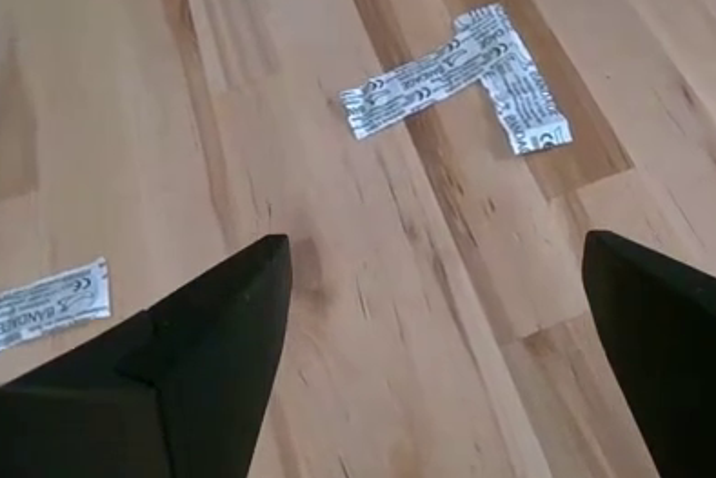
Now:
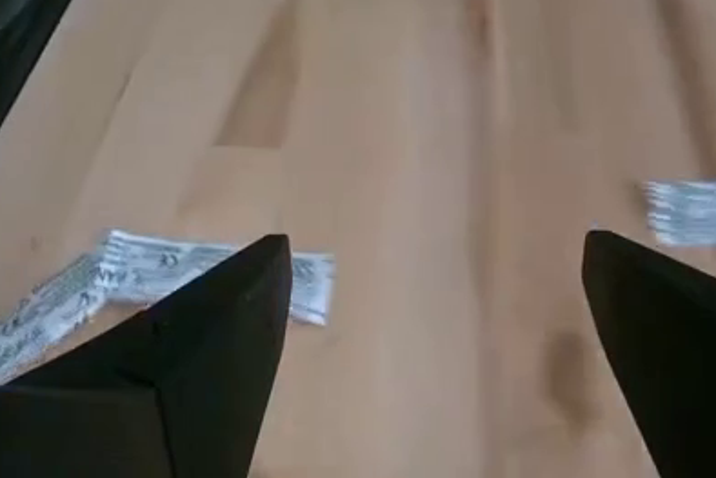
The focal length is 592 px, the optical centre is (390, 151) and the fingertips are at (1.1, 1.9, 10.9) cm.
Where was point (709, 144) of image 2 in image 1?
[389, 38]
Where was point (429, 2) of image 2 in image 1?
[131, 1]
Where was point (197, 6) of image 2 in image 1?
out of view
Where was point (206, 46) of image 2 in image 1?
out of view
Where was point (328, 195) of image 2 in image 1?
[88, 211]
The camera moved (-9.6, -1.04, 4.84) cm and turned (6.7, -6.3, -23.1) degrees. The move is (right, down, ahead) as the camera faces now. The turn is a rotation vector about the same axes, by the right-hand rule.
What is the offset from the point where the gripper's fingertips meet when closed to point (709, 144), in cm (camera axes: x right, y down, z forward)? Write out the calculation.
Same point in image 1: (389, 38)
Lens distortion: small
Corrected for the turn = (389, 38) rotated by (-6.7, 6.3, 23.1) degrees = (483, 128)
Disparity in x = 483 − 709 = -226 px
Pixels from centre = 483 − 390 = 93 px
Depth = (focal length × move right − pixels from centre × move ahead) ÷ disparity = (592 × (-9.6) − 93 × 4.84) ÷ (-226) = (-5683.2 − 450.12) ÷ (-226) = -6133.32 ÷ (-226) = 27.1 cm
Right of the camera = (x − centre x) × depth ÷ focal length = (709 − 390) × 27.1 ÷ 592 = 14.6 cm
Down from the camera = (y − centre y) × depth ÷ focal length = (144 − 151) × 27.1 ÷ 592 = -0.3 cm
From the fingertips = (right, down, depth) − fingertips = (14.6, -0.3, 27.1) − (1.1, 1.9, 10.9) = (13.5, -2.2, 16.2) cm
Between the fingers? no
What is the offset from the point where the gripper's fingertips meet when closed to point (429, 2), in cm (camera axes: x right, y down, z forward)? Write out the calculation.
Same point in image 1: (131, 1)
Lens distortion: small
Corrected for the turn = (131, 1) rotated by (-6.7, 6.3, 23.1) degrees = (270, 4)
Disparity in x = 270 − 429 = -159 px
Pixels from centre = 270 − 390 = -120 px
Depth = (focal length × move right − pixels from centre × move ahead) ÷ disparity = (592 × (-9.6) − (-120) × 4.84) ÷ (-159) = (-5683.2 − (-580.8)) ÷ (-159) = -5102.4 ÷ (-159) = 32.1 cm
Right of the camera = (x − centre x) × depth ÷ focal length = (429 − 390) × 32.1 ÷ 592 = 2.1 cm
Down from the camera = (y − centre y) × depth ÷ focal length = (2 − 151) × 32.1 ÷ 592 = -8.1 cm
From the fingertips = (right, down, depth) − fingertips = (2.1, -8.1, 32.1) − (1.1, 1.9, 10.9) = (1.0, -10.0, 21.2) cm
Between the fingers? no
